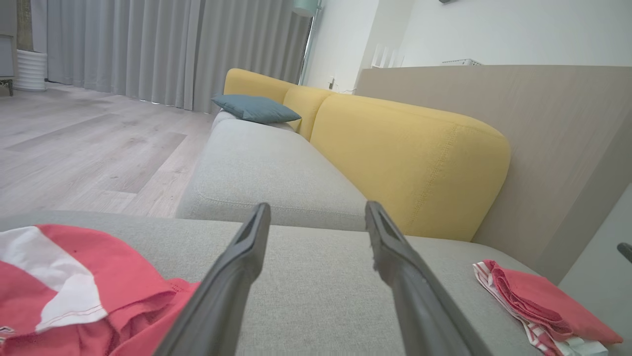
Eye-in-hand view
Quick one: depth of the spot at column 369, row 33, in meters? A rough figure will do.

1.74 m.

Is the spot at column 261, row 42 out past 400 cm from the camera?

No.

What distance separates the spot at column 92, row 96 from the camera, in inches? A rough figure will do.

100 in.

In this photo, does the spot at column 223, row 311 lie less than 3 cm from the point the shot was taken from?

No.

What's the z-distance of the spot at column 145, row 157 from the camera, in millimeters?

1466 mm.

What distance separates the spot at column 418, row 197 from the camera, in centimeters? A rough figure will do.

69 cm.

